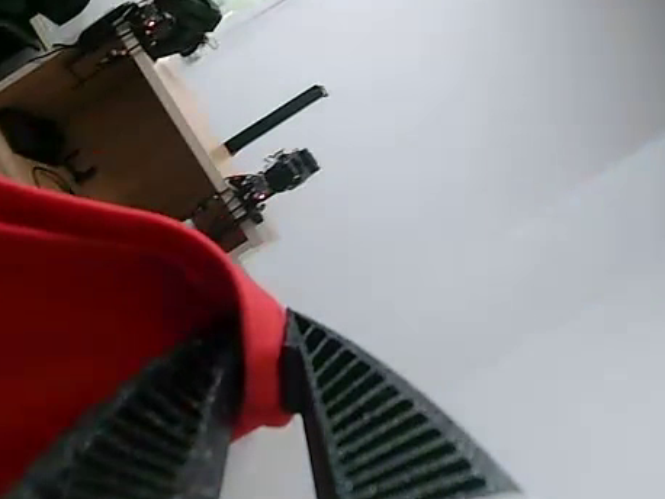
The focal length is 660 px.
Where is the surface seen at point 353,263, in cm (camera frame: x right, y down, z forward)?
(6.8, 4.4, 213.9)

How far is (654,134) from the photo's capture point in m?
2.100

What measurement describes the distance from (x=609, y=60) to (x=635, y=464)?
1.521m

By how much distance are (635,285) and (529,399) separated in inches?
15.89

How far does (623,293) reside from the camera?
147.9 cm

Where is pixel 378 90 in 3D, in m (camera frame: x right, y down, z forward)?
(0.154, -0.535, 2.193)

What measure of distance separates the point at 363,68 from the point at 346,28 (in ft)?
0.517

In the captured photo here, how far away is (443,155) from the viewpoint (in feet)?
7.059

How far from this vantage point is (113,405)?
0.096 metres

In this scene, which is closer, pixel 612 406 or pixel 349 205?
pixel 612 406

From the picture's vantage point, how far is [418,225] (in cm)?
213.0

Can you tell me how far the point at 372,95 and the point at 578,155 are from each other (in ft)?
2.266

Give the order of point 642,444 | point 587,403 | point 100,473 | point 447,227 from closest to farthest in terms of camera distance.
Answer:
point 100,473 < point 642,444 < point 587,403 < point 447,227

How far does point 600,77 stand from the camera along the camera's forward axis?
2.124 metres

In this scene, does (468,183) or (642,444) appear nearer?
(642,444)

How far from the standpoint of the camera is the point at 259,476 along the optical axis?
1457 millimetres

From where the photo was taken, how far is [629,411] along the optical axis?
112.1 centimetres

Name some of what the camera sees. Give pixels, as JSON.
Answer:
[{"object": "red fabric", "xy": [6, 350]}]
